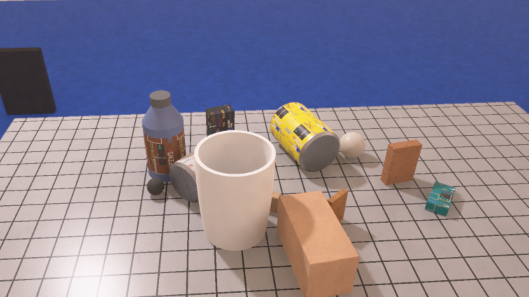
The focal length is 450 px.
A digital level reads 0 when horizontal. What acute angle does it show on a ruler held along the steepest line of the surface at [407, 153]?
90 deg

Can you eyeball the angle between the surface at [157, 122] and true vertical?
34 deg

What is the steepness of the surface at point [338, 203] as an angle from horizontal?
89 deg

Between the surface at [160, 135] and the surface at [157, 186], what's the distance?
0.075 m

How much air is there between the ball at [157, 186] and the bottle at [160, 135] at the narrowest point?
0.016 m

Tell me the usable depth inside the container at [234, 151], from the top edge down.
0.119 m

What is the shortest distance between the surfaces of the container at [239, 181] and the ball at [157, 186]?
0.083 m

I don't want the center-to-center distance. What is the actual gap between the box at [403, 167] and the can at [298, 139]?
0.070 m

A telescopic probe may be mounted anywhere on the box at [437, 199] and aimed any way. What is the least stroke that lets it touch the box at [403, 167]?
0.032 m

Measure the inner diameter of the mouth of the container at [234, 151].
0.090 m

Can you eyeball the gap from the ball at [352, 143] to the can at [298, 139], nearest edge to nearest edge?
0.017 m

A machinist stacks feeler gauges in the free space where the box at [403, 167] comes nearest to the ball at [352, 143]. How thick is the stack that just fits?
0.052 m

